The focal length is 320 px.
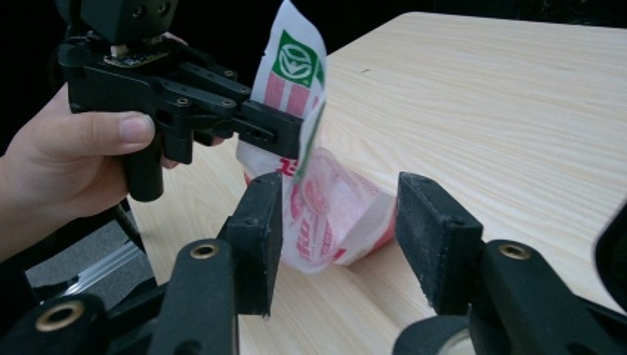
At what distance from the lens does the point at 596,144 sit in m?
0.28

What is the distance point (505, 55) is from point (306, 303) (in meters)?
0.41

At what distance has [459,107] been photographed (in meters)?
0.37

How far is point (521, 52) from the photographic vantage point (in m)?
0.42

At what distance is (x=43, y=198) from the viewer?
0.657ft

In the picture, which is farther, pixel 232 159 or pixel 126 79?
pixel 232 159

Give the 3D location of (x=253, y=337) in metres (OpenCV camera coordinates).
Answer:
(-0.044, 0.118, 0.235)

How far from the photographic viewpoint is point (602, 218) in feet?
0.76

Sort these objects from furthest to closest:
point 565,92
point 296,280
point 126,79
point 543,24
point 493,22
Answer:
point 493,22, point 543,24, point 565,92, point 296,280, point 126,79

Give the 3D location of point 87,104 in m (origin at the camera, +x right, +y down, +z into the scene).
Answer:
(-0.118, -0.038, 0.167)

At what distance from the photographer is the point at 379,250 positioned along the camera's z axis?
0.26 m

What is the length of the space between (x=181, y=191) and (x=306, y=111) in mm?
282

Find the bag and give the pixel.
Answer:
(326, 212)

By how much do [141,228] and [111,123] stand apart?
0.781 ft

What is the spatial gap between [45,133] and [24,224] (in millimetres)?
91

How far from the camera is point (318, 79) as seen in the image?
0.15m

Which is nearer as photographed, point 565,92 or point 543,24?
point 565,92

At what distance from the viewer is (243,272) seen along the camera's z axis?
0.238 feet
